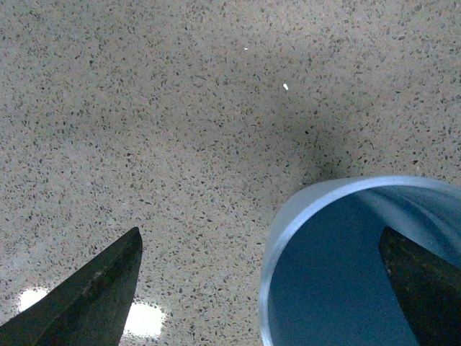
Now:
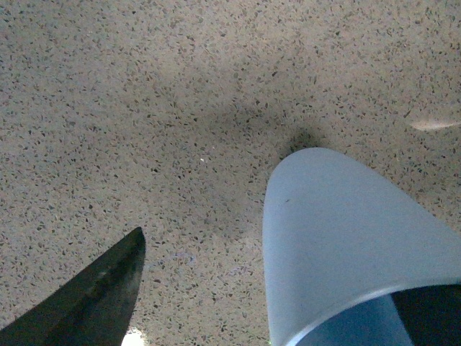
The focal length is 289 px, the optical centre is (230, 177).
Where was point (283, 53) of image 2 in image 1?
out of view
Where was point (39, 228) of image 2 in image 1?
out of view
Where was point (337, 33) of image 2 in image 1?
out of view
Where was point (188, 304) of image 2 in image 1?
out of view
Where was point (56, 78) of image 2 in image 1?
out of view
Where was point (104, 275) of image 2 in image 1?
on the gripper
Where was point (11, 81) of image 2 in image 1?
out of view
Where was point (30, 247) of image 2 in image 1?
out of view
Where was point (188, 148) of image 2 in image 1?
out of view
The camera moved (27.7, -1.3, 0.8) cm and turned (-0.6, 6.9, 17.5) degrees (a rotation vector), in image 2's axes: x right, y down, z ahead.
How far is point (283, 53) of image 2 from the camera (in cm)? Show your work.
Same point in image 1: out of view, so can't triangulate
Depth by eye ≈ 18.4 cm
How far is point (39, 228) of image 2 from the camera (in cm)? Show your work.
Same point in image 1: out of view, so can't triangulate
Depth by eye ≈ 18.3 cm
